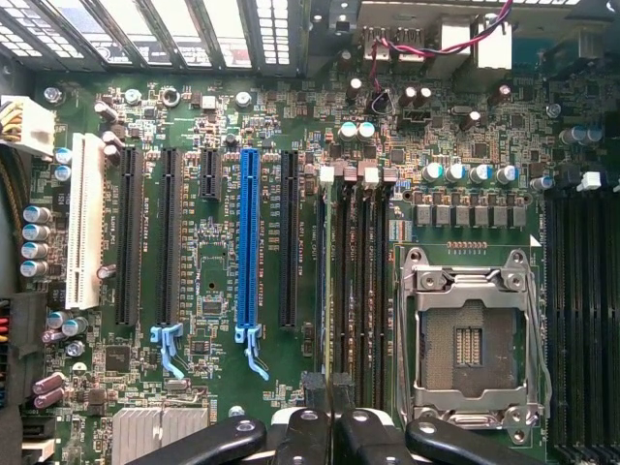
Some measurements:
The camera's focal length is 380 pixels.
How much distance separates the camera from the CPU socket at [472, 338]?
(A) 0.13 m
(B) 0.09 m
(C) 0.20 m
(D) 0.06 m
C
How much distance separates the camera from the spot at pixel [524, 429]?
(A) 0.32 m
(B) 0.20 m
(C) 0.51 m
B
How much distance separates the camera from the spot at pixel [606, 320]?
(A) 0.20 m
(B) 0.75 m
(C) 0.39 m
A
